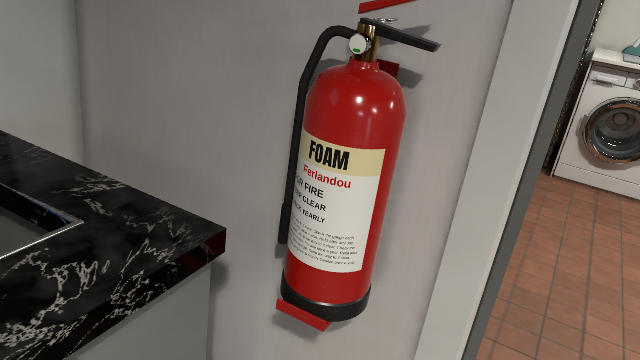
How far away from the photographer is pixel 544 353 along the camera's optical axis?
194.6cm

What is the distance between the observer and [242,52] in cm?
91.6

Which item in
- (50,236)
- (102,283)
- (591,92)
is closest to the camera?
(102,283)

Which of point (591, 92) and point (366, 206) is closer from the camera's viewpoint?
point (366, 206)

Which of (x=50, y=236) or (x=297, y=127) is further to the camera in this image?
(x=297, y=127)

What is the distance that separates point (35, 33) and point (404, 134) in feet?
2.548

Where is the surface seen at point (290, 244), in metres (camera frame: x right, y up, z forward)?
(-0.046, -0.101, 0.798)

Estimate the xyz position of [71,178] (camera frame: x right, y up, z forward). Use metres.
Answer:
(-0.385, 0.002, 0.789)

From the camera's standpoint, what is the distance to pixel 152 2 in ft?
3.219

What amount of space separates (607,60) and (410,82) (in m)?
3.096

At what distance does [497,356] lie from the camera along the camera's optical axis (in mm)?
1895

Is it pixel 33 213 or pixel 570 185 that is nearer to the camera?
pixel 33 213

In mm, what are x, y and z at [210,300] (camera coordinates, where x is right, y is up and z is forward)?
(-251, -277, 1169)

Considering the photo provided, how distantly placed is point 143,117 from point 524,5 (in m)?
0.779

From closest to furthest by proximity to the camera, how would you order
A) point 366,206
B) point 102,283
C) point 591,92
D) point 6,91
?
1. point 102,283
2. point 366,206
3. point 6,91
4. point 591,92

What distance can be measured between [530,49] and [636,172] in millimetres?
3348

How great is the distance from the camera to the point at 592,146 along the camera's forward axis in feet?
11.457

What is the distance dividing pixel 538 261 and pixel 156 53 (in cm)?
221.9

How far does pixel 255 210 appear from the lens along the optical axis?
3.339ft

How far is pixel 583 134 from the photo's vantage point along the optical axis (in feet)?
11.525

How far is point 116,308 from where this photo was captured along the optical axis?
22.32 inches

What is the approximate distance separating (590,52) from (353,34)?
150.73 inches

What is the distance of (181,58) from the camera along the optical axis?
989 mm
